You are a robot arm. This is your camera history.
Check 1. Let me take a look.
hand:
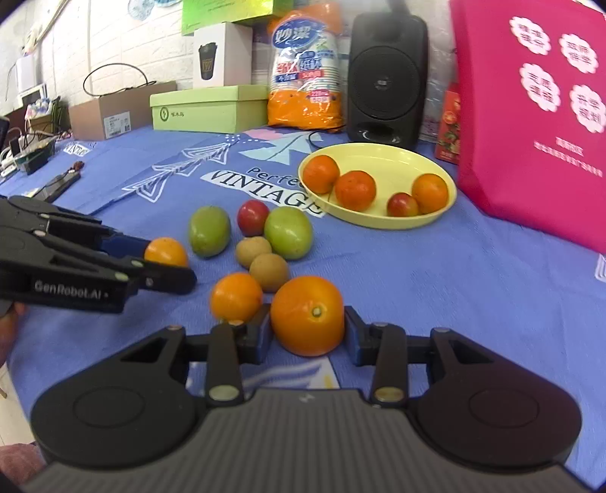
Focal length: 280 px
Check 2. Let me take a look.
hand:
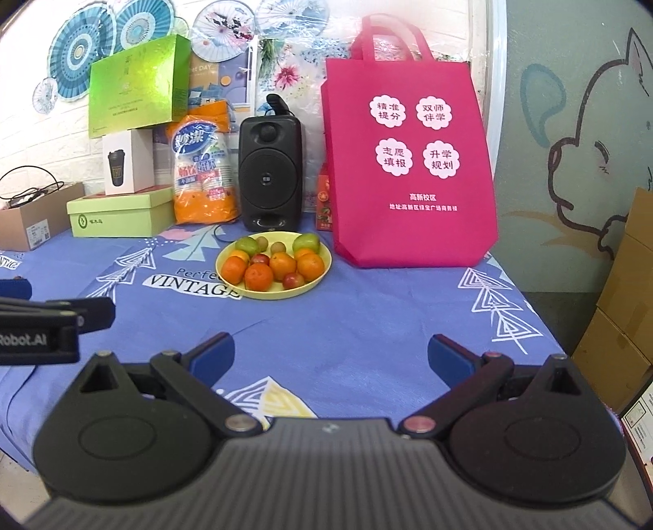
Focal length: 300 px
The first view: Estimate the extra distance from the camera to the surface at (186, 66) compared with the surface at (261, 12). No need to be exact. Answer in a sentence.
My estimate is 235 millimetres.
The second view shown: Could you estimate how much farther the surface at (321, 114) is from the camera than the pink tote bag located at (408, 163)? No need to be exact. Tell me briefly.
Roughly 112 millimetres.
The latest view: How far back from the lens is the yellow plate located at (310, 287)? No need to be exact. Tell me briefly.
Approximately 420 millimetres.
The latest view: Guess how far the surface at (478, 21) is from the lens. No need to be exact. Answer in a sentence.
It's about 470 millimetres away.
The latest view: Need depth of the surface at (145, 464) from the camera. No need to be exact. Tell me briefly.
Around 37 millimetres.
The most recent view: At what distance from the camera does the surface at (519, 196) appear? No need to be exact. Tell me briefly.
659 millimetres from the camera.
